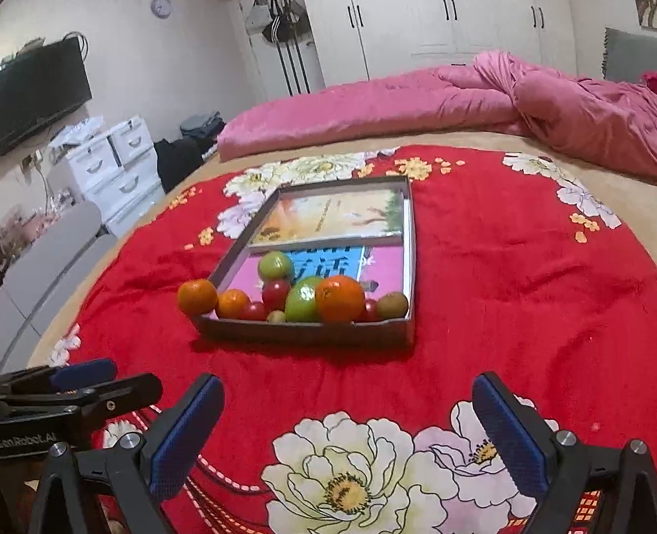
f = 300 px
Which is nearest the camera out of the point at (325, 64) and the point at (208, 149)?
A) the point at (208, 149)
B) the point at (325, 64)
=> A
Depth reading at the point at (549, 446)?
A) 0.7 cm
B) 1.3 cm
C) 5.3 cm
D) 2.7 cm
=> C
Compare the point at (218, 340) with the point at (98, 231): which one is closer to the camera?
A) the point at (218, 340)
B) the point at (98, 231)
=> A
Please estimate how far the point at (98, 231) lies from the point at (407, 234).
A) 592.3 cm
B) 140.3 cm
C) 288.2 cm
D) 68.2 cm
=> B
